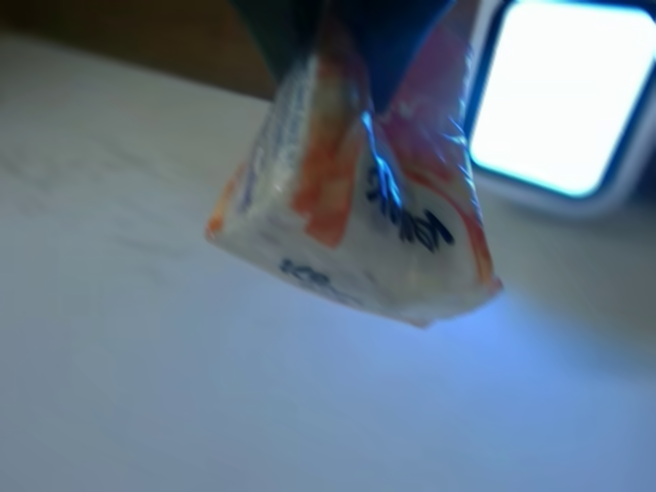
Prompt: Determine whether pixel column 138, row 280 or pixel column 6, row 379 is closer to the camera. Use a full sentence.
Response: Of pixel column 6, row 379 and pixel column 138, row 280, the one nearer the lens is pixel column 6, row 379.

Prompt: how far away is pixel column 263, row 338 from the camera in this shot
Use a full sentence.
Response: From the lens, pixel column 263, row 338 is about 22.6 centimetres away.

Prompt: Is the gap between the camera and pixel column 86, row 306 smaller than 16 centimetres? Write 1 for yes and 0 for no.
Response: 0

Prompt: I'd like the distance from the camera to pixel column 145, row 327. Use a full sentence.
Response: The estimated depth of pixel column 145, row 327 from the camera is 23.7 centimetres.

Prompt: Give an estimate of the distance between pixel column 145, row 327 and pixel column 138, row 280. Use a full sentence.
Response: From pixel column 145, row 327 to pixel column 138, row 280 it is 3.7 centimetres.

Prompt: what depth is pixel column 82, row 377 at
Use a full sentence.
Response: In this image, the depth of pixel column 82, row 377 is roughly 21.7 centimetres.

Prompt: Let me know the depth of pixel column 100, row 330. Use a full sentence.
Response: In camera coordinates, pixel column 100, row 330 has a depth of 23.8 centimetres.

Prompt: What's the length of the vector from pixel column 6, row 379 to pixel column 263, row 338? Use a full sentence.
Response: The Euclidean distance from pixel column 6, row 379 to pixel column 263, row 338 measures 12.7 centimetres.

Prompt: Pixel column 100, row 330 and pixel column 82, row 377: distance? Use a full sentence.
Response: The real-world distance between pixel column 100, row 330 and pixel column 82, row 377 is approximately 2.9 centimetres.

